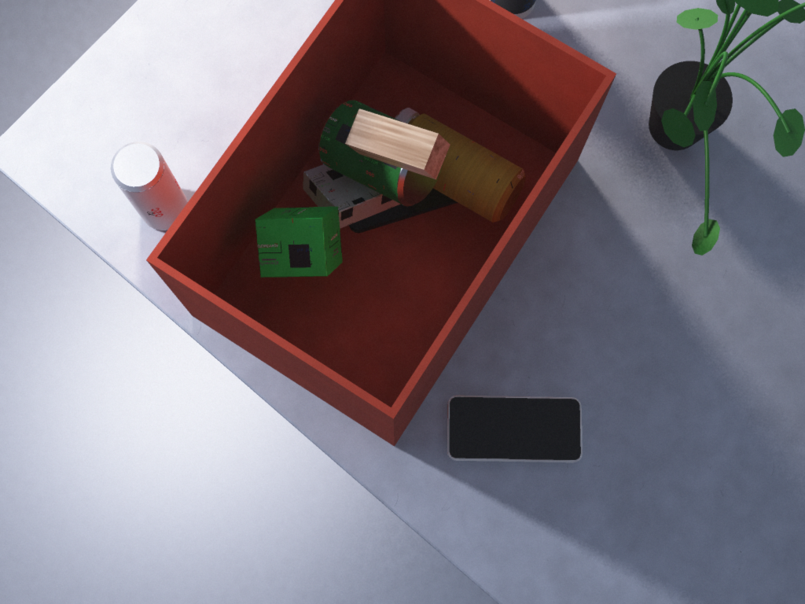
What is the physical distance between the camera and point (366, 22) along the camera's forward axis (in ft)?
3.659

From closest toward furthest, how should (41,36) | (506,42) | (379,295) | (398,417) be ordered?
1. (398,417)
2. (506,42)
3. (379,295)
4. (41,36)

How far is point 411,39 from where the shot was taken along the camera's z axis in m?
1.170

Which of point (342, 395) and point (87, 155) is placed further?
point (87, 155)

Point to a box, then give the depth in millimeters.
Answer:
(299, 241), 1059 millimeters

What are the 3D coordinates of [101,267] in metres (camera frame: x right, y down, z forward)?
(-0.584, -0.066, 2.091)

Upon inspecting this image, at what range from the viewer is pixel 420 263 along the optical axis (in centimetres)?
117.9

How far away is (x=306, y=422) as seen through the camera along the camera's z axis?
114.0 cm

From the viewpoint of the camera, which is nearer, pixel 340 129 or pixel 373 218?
pixel 340 129

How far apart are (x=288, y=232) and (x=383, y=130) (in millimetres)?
138

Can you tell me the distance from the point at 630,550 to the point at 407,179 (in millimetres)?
443

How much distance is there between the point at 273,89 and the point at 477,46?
0.228 m

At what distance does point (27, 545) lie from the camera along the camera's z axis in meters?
1.967

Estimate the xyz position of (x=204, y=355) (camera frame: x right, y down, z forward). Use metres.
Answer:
(-0.375, 0.102, 2.051)

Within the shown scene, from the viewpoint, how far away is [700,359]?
1158mm

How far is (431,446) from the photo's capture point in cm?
113.5

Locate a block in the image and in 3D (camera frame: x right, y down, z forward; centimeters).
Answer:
(398, 143), at (-0.4, -14.8, 100.8)

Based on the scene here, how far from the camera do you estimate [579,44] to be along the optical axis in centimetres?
124.5

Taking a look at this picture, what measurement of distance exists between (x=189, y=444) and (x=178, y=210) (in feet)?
3.089
